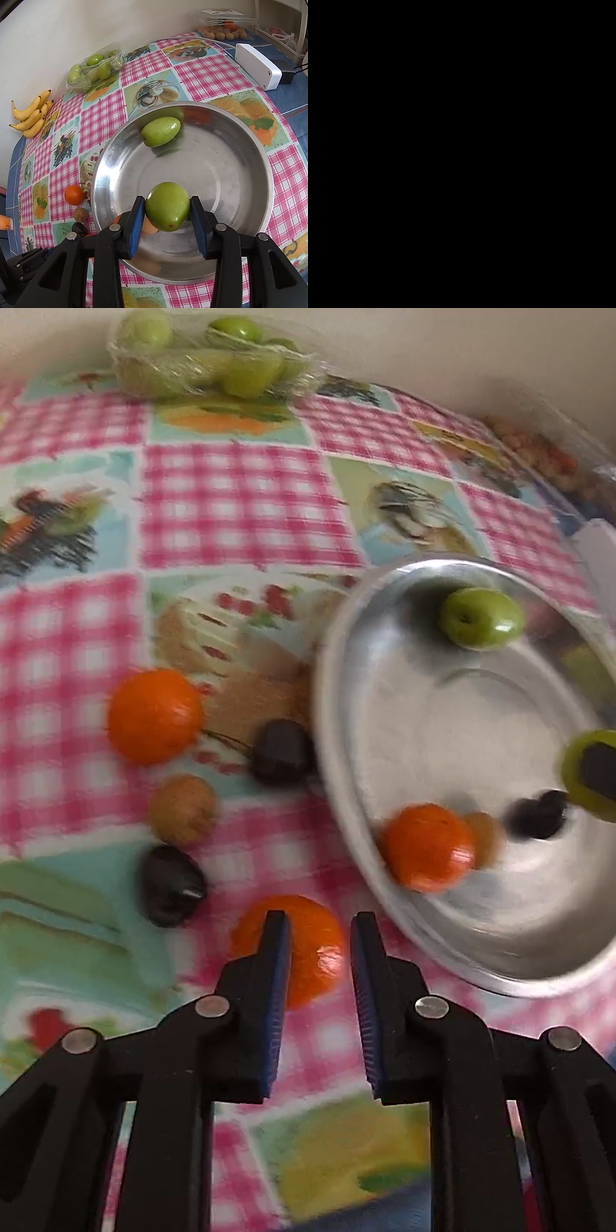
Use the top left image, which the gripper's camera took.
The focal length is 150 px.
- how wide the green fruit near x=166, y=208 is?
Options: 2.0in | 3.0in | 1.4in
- 1.4in
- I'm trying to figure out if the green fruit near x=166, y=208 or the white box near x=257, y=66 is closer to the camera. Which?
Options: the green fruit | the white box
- the green fruit
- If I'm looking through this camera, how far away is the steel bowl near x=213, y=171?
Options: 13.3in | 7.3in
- 7.3in
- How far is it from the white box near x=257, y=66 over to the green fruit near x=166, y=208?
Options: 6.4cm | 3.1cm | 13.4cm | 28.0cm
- 28.0cm
